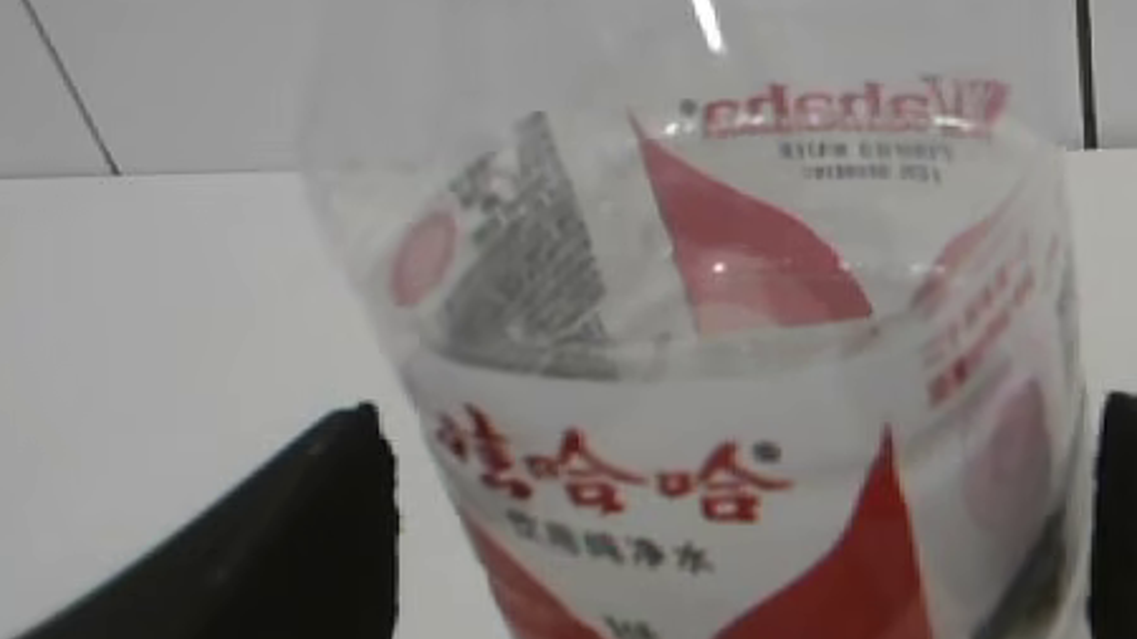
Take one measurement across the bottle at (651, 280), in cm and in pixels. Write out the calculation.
True size ~ 22.6 cm
Edge pixels: (364, 301), (1069, 250)
Size in the image = sqrt((1069 - 364)**2 + (301 - 250)**2) = 707 px
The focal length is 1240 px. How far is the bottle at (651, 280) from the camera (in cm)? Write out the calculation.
Distance from the camera = focal length * true size / size in the image = 1240 * 22.6 / 707 = 39.6 cm
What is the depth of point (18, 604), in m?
0.323
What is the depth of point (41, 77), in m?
0.519
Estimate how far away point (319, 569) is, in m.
0.102
